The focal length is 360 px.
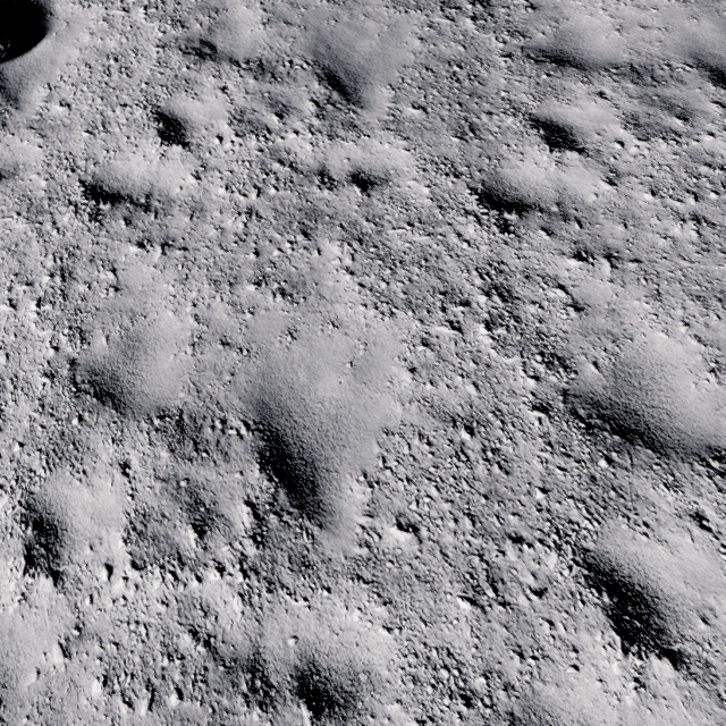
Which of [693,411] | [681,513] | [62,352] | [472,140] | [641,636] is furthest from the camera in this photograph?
[472,140]

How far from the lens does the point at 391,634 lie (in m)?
2.35

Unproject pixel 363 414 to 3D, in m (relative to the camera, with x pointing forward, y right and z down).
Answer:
(2.86, 0.00, 0.41)

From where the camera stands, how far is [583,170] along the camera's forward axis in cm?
354

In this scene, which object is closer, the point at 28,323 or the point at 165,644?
the point at 165,644

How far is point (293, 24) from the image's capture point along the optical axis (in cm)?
444

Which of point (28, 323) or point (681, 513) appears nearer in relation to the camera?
point (681, 513)

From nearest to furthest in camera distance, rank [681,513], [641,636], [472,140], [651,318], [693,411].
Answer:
[641,636] < [681,513] < [693,411] < [651,318] < [472,140]

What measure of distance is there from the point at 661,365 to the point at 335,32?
506 cm

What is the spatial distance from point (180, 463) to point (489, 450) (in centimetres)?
237

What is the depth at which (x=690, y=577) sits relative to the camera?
2.30m

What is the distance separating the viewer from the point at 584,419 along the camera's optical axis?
8.90ft

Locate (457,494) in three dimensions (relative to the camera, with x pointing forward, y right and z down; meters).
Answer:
(2.61, 0.68, 0.94)

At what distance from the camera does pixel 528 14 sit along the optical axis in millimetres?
4426

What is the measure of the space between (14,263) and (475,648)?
17.1ft

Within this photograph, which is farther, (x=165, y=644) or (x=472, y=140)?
(x=472, y=140)

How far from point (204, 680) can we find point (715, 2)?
830 cm

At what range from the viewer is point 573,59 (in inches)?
161

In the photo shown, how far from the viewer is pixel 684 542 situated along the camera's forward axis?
7.77ft

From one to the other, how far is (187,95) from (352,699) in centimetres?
587

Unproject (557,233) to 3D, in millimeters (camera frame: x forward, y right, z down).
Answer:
(3320, 1779, -1188)

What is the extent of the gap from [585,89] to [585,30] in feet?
3.28

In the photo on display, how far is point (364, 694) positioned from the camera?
226 centimetres
